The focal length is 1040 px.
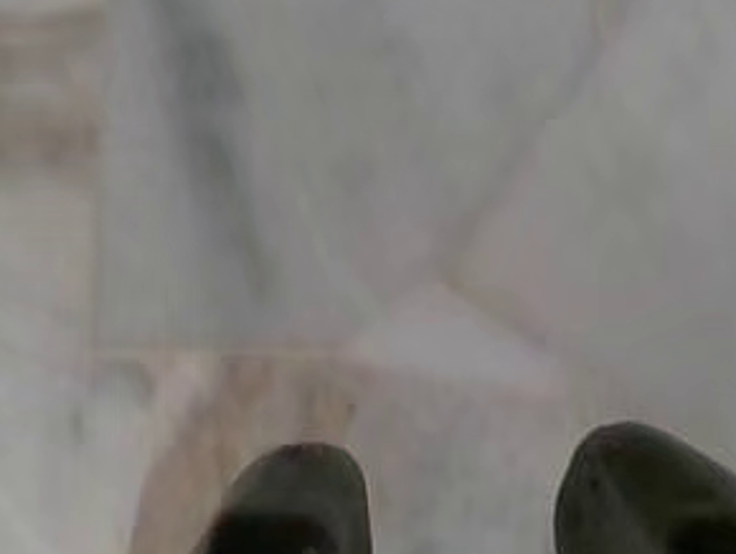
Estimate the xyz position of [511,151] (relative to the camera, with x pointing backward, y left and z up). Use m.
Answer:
(-0.676, -0.092, 0.079)

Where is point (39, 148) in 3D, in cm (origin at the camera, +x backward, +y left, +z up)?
(-73.6, 22.6, 8.6)

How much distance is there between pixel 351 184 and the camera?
690 millimetres

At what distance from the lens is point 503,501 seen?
63.6 centimetres

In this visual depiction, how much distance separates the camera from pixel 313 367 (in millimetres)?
672

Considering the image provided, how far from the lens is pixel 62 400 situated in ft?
2.287

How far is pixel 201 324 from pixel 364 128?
16.7cm

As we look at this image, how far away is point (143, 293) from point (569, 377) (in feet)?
0.939

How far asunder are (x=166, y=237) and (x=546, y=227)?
0.251 m

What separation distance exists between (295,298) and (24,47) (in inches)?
10.72

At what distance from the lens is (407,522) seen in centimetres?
64.4

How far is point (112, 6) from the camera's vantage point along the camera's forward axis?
2.444 feet

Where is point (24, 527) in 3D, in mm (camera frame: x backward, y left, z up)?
(-687, 231, -168)

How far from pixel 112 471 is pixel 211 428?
2.91 inches

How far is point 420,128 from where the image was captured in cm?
68.9

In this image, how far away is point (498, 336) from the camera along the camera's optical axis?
2.151 feet

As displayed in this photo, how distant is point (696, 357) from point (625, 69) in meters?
0.188

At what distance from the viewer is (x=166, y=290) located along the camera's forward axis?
69.8 centimetres
